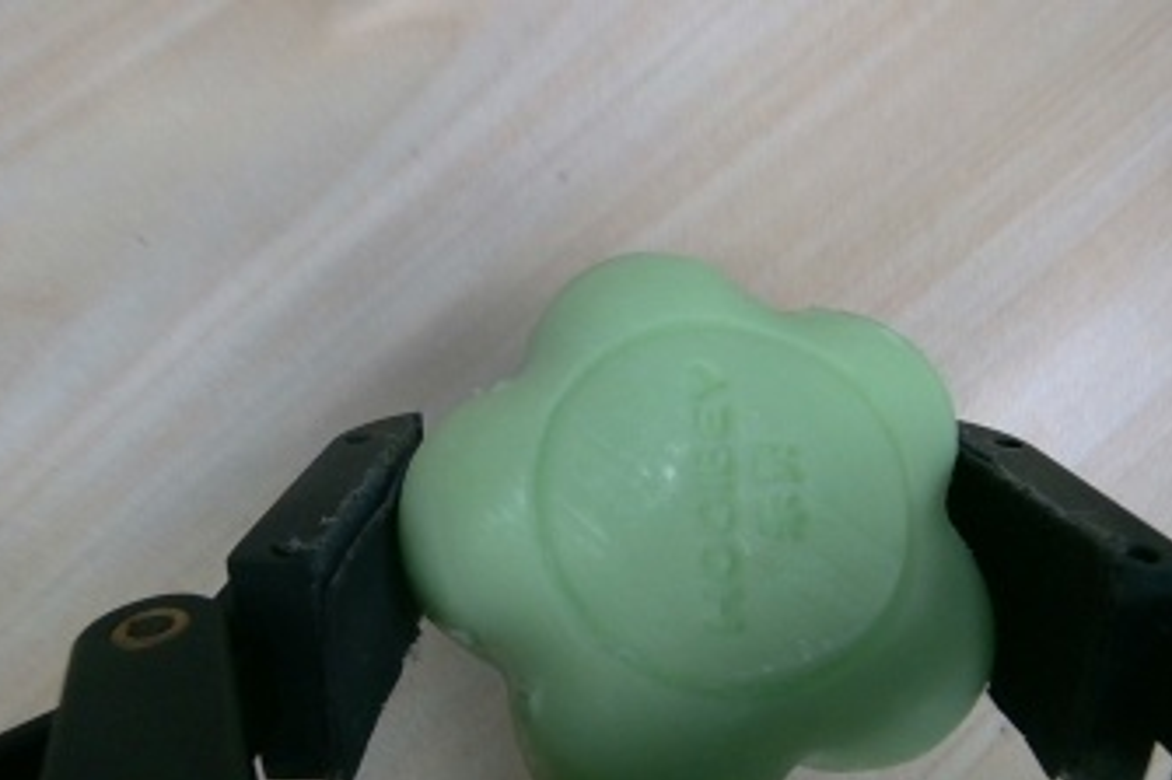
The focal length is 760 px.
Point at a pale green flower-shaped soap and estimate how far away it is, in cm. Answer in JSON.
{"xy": [683, 550], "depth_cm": 7.1}
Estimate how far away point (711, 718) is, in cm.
7.1
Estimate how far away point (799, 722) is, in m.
0.072
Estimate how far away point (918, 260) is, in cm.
13.5
